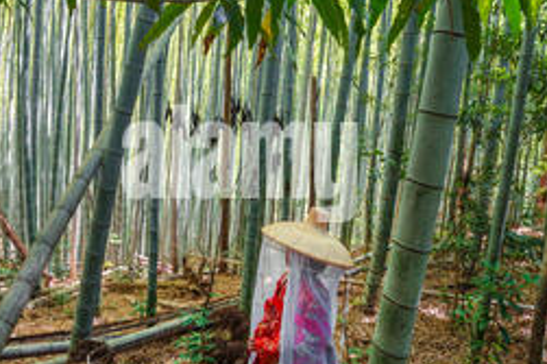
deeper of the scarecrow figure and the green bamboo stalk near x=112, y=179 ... The green bamboo stalk
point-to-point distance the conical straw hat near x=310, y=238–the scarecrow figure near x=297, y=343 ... 0.44 m
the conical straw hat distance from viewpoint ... 2.61 m
